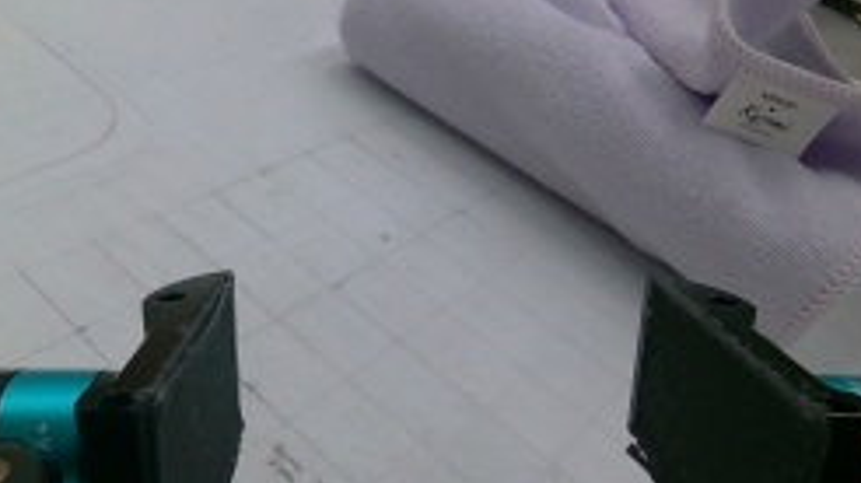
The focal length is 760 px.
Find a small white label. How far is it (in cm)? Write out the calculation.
Location: (775, 117)
Opposite edges: (718, 98), (818, 132)
Apparent span = √((818 - 718)² + (132 - 98)²) = 106 px
Real span ≈ 2.7 cm
Distance from the camera = focal length · real span / apparent span = 760 · 2.7 / 106 = 19.4 cm
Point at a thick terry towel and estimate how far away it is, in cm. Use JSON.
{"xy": [572, 57], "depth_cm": 22.7}
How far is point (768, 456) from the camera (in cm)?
7.5
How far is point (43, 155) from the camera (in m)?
0.215
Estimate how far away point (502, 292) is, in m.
0.215
